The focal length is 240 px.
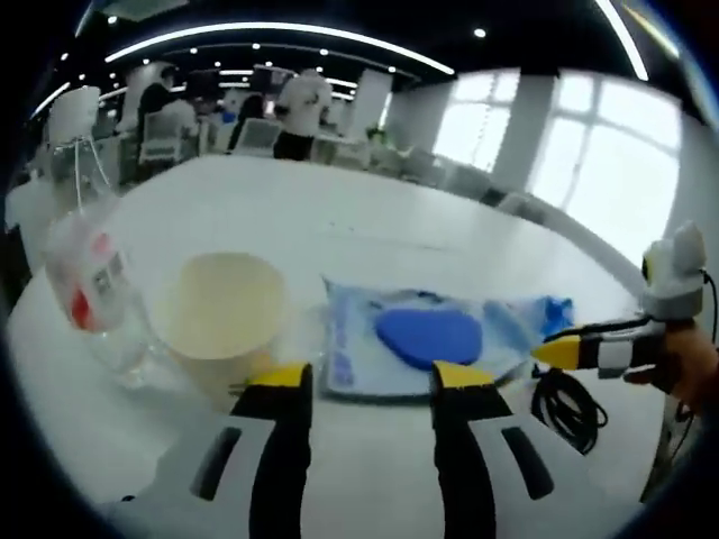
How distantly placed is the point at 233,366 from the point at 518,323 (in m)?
0.261

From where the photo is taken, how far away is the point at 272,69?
6.569ft

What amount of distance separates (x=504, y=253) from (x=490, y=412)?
0.523 metres

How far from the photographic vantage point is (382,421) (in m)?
0.131

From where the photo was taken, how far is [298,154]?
2.249 m

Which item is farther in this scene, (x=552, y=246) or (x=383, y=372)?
(x=552, y=246)

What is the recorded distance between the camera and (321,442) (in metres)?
0.109

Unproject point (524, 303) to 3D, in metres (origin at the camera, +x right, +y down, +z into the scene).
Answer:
(0.230, 0.059, 0.297)

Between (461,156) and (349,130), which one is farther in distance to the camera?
(349,130)

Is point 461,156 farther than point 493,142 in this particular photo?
Yes

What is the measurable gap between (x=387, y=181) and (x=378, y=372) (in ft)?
2.613

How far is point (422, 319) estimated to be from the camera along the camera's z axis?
217 mm

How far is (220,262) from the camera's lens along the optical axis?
0.351 feet

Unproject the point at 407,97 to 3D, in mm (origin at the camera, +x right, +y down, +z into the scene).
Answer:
(947, -4129, 4820)

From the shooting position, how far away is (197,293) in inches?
3.42

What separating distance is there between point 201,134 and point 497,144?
407.3 cm

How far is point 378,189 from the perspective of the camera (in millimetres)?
689
